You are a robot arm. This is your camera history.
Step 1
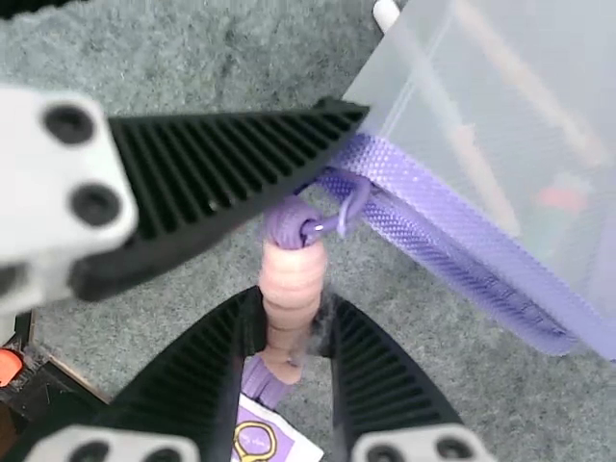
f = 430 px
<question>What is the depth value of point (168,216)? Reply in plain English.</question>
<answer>Roughly 6.9 centimetres.</answer>
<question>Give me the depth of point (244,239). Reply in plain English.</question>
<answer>Around 24.4 centimetres.</answer>
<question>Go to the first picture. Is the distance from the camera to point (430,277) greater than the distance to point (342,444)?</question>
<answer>yes</answer>
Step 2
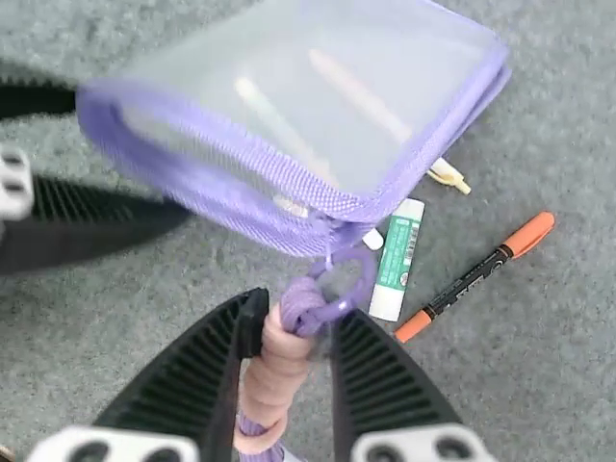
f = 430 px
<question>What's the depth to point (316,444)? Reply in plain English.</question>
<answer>It's 28.7 centimetres away.</answer>
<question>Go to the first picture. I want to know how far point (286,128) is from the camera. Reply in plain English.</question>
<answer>9.4 centimetres, roughly.</answer>
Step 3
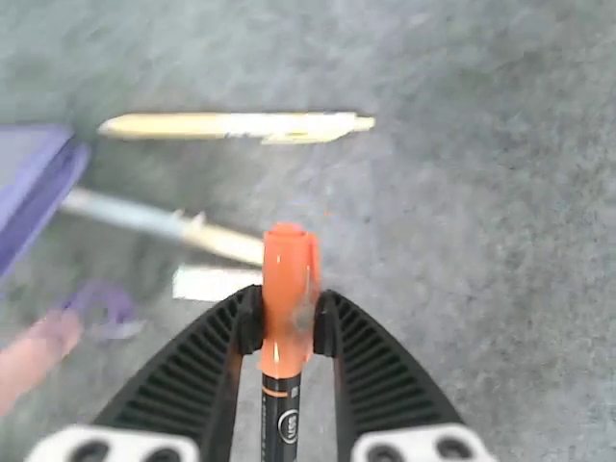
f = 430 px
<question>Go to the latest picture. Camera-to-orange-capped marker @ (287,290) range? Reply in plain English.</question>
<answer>Close to 12.4 centimetres.</answer>
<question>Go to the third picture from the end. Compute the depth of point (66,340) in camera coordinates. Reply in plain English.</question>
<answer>Roughly 25.8 centimetres.</answer>
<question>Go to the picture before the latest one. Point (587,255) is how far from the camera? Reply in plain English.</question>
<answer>The camera is 31.9 centimetres from point (587,255).</answer>
